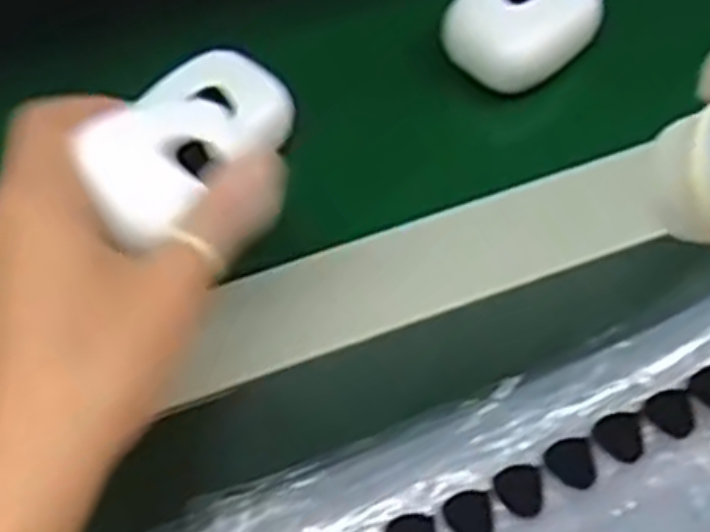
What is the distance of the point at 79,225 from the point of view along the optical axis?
26.6cm

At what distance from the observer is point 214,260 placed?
275 mm

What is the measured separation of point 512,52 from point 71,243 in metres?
0.201

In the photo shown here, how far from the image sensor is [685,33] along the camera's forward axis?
3.457 feet

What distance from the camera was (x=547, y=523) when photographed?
29.6 centimetres

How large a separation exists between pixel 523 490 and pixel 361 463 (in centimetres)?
5.2

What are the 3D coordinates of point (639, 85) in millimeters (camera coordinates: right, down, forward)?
(310, -194, 1114)

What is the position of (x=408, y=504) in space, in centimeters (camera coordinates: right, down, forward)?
(1.6, 7.3, 30.2)

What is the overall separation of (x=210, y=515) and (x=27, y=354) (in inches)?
3.55

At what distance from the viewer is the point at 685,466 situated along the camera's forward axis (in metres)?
0.302

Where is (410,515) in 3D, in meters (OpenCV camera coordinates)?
(0.017, 0.076, 0.299)

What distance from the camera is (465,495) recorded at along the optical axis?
0.992 feet

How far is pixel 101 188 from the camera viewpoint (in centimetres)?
28.4

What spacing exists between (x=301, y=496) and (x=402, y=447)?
36mm

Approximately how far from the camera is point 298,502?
1.005 feet

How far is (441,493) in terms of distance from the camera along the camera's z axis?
303mm

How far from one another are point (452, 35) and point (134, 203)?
0.566ft

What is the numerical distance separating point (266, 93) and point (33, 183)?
131mm
